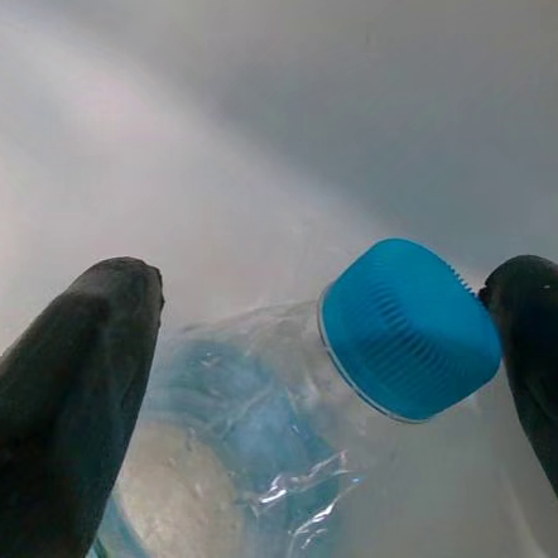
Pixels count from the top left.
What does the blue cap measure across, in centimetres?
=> about 2.6 cm
